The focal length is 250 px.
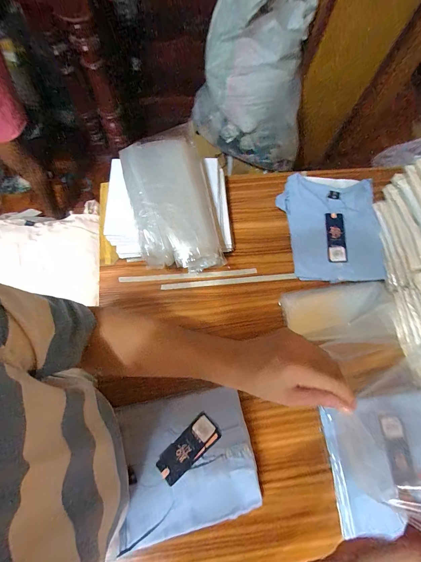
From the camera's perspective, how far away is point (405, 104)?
4.246 ft

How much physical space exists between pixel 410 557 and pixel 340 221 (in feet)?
1.814

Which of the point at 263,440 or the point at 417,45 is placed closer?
the point at 263,440

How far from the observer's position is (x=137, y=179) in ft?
1.607

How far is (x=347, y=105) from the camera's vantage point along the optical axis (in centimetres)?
130.6

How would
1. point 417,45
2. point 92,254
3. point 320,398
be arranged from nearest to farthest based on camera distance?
point 320,398
point 92,254
point 417,45

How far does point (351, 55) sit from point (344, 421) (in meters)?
1.430

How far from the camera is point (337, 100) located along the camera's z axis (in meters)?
1.279

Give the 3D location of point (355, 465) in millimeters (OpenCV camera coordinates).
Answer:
(264, 336, 464)

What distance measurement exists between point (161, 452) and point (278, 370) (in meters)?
0.328

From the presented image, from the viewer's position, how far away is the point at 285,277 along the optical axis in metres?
0.599

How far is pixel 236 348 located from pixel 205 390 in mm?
215

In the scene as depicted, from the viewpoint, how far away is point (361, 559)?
0.663ft

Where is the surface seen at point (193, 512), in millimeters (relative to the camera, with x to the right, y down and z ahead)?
(-29, 402, 443)

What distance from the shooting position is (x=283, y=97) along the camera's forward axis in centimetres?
109.4

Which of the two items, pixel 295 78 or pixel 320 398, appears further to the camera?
pixel 295 78

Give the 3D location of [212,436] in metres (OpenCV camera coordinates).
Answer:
(0.003, 0.292, 0.478)

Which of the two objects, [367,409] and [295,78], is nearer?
[367,409]

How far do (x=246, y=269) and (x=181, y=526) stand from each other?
0.497 meters

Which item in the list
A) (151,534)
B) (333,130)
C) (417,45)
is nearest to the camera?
(151,534)

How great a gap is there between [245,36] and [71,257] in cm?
102.5

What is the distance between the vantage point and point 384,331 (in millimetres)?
547

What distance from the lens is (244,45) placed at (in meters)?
0.976
